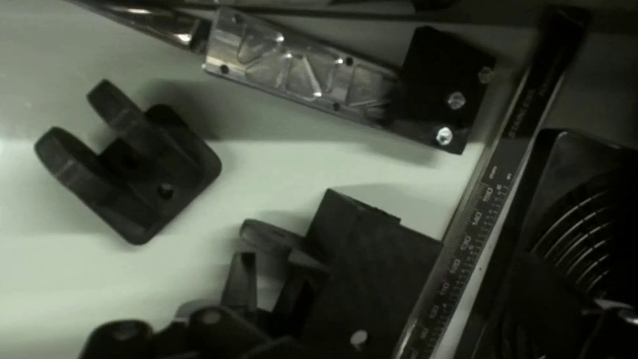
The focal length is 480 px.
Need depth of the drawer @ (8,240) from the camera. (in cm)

15.2 cm

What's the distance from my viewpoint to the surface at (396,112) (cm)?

16.4 cm

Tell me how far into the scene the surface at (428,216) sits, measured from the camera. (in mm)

187 mm

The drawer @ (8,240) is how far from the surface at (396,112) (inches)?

5.4 in

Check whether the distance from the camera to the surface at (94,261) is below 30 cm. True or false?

true

